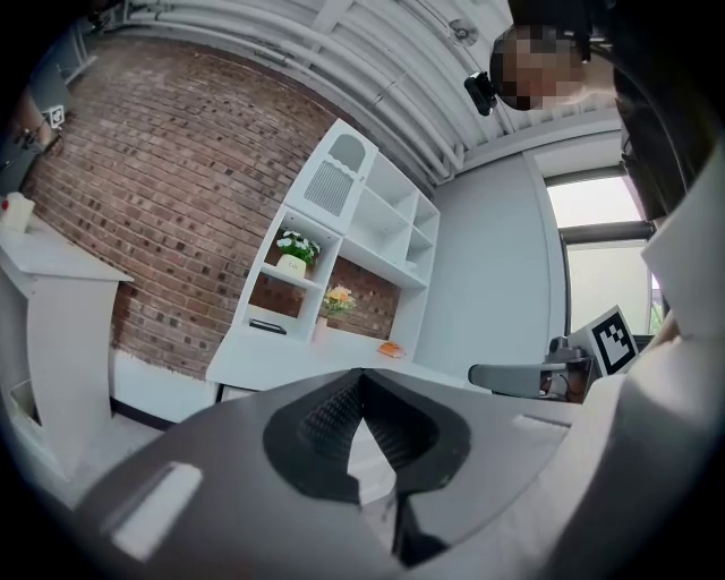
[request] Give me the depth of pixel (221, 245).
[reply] ~71.1 centimeters.
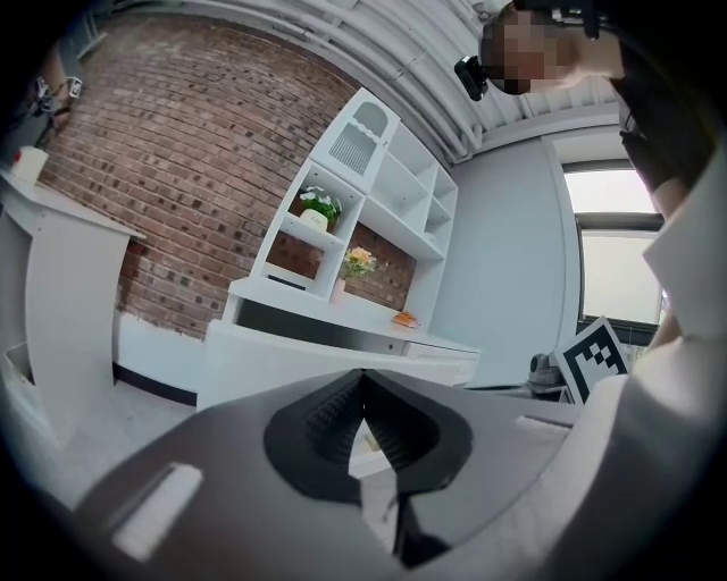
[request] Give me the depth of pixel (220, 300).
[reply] ~69.1 centimeters.
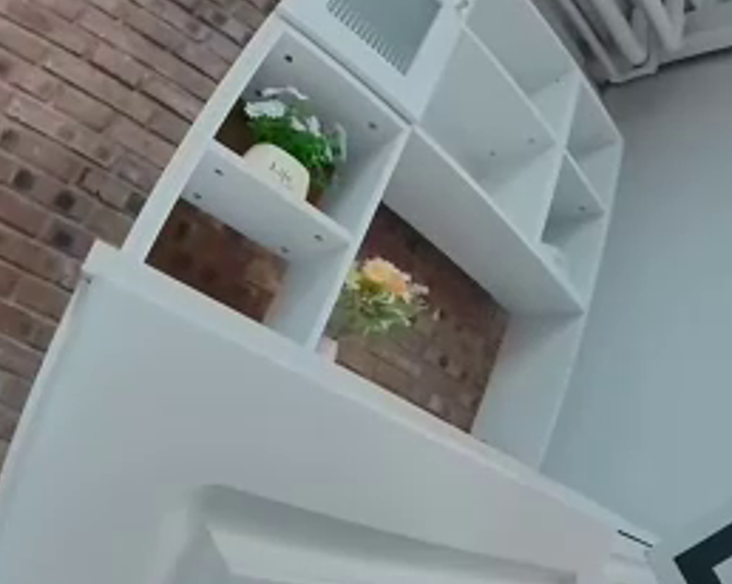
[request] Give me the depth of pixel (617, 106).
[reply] ~192.7 centimeters.
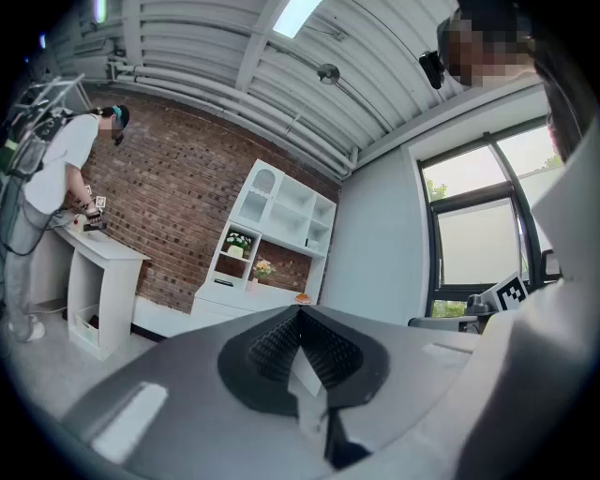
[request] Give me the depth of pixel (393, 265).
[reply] ~120.6 centimeters.
